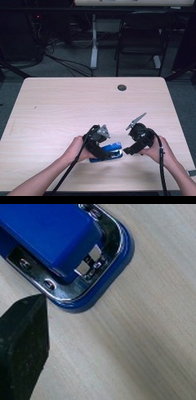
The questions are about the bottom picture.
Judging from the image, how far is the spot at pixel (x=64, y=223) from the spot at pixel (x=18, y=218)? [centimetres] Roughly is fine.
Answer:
About 2 cm apart.
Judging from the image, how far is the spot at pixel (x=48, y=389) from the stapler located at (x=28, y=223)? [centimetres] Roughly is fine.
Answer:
About 9 cm apart.
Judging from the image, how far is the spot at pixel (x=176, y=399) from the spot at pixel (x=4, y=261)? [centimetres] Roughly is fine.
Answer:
About 12 cm apart.
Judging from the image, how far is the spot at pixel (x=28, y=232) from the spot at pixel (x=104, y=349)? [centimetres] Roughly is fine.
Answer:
About 8 cm apart.
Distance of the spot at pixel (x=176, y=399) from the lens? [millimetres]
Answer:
Its depth is about 143 mm.
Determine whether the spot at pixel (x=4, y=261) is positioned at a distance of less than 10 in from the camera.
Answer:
yes
